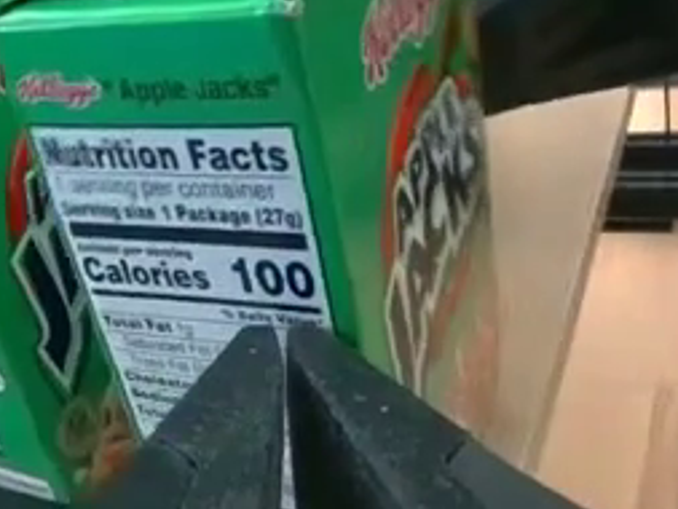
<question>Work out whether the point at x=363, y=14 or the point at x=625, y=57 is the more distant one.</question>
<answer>point at x=625, y=57</answer>
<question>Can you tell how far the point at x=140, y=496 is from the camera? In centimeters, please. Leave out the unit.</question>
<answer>6.3</answer>
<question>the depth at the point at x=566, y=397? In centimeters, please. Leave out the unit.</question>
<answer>41.8</answer>
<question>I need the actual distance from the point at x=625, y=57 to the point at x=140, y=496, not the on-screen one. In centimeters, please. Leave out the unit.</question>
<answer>15.4</answer>
